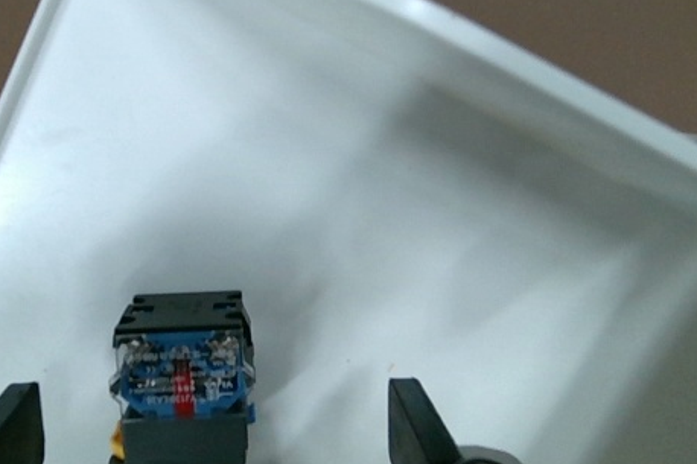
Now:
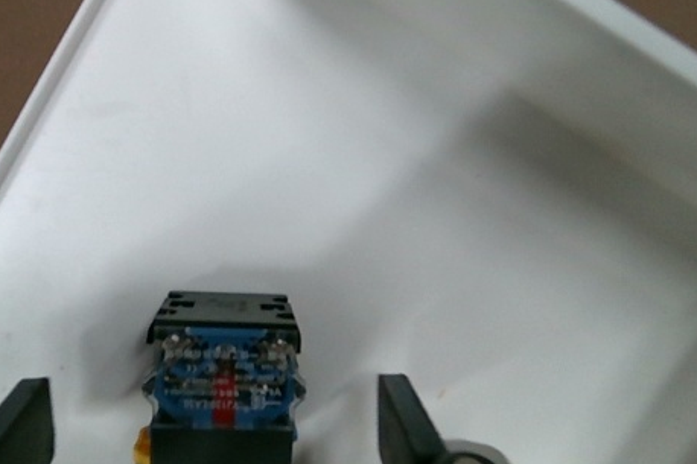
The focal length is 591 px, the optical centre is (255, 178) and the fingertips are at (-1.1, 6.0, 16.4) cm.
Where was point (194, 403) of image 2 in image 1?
[156, 399]
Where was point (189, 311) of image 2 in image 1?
[148, 316]
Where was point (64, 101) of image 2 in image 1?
[20, 131]
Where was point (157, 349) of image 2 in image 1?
[121, 353]
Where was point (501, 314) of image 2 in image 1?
[444, 289]
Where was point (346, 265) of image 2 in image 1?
[294, 256]
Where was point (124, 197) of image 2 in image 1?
[85, 211]
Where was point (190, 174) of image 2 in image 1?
[144, 185]
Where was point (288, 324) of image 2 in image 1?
[234, 324]
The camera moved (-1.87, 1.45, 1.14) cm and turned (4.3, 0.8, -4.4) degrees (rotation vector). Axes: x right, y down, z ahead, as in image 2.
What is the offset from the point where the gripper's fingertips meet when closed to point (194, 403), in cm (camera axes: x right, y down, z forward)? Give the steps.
Same point in image 1: (156, 399)
Lens distortion: small
Without the rotation = (156, 399) rotated by (-4.3, -0.8, 4.4) degrees = (125, 443)
Disparity in x = 125 - 194 = -69 px
Pixels from centre = 125 - 255 = -130 px
Depth = (focal length · move right - pixels from centre · move ahead) / disparity = (591 · (-1.87) - (-130) · 1.14) / (-69) = (-1105.17 - (-148.2)) / (-69) = -956.97 / (-69) = 13.9 cm
Right of the camera = (x - centre x) · depth / focal length = (194 - 255) · 13.9 / 591 = -1.4 cm
Down from the camera = (y - centre y) · depth / focal length = (403 - 178) · 13.9 / 591 = 5.3 cm
From the fingertips = (right, down, depth) - fingertips = (-1.4, 5.3, 13.9) - (-1.1, 6.0, 16.4) = (-0.3, -0.7, -2.5) cm
Between the fingers? yes
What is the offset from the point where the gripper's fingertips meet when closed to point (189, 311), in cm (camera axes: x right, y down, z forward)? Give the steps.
Same point in image 1: (148, 316)
Lens distortion: small
Without the rotation = (148, 316) rotated by (-4.3, -0.8, 4.4) degrees = (125, 355)
Disparity in x = 125 - 189 = -64 px
Pixels from centre = 125 - 255 = -130 px
Depth = (focal length · move right - pixels from centre · move ahead) / disparity = (591 · (-1.87) - (-130) · 1.14) / (-64) = (-1105.17 - (-148.2)) / (-64) = -956.97 / (-64) = 15.0 cm
Right of the camera = (x - centre x) · depth / focal length = (189 - 255) · 15.0 / 591 = -1.7 cm
Down from the camera = (y - centre y) · depth / focal length = (311 - 178) · 15.0 / 591 = 3.4 cm
From the fingertips = (right, down, depth) - fingertips = (-1.7, 3.4, 15.0) - (-1.1, 6.0, 16.4) = (-0.6, -2.6, -1.4) cm
Between the fingers? no
